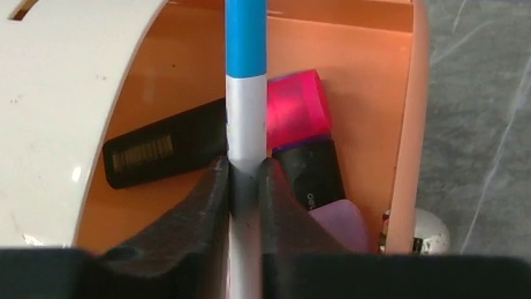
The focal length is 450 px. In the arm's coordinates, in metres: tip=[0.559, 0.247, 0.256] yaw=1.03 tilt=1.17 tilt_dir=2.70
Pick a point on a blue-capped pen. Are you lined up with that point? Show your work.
Blue-capped pen: at (245, 59)
Going straight down, the gripper lands at: (246, 170)
Gap right in the picture ≈ 0.008 m
Gap up in the picture ≈ 0.026 m
Picture right, in the arm's axes = (cos(yaw), sin(yaw)) = (cos(1.03), sin(1.03)) = (0.515, 0.857)
Picture up, in the arm's axes = (-sin(yaw), cos(yaw)) = (-0.857, 0.515)
Move = gap right * picture right + gap up * picture up = 0.008 * (0.515, 0.857) + 0.026 * (-0.857, 0.515) = (-0.018, 0.020) m
New position = tip + move = (0.559, 0.247) + (-0.018, 0.020) = (0.541, 0.267) m
Distance to move = sqrt((-0.018)^2 + 0.020^2) = 0.027 m
Lined up (within 0.02 m)? 0.027 >= 0.02, so no
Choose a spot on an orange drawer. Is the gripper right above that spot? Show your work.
Orange drawer: at (392, 105)
Going straight down, the gripper lands at: (246, 170)
Gap right in the picture ≈ 0.051 m
Gap up in the picture ≈ 0.036 m
Picture right, in the arm's axes = (cos(yaw), sin(yaw)) = (cos(1.03), sin(1.03)) = (0.515, 0.857)
Picture up, in the arm's axes = (-sin(yaw), cos(yaw)) = (-0.857, 0.515)
Move = gap right * picture right + gap up * picture up = 0.051 * (0.515, 0.857) + 0.036 * (-0.857, 0.515) = (-0.005, 0.062) m
New position = tip + move = (0.559, 0.247) + (-0.005, 0.062) = (0.554, 0.309) m
Distance to move = sqrt((-0.005)^2 + 0.062^2) = 0.062 m
Lined up (within 0.02 m)? 0.062 >= 0.02, so no
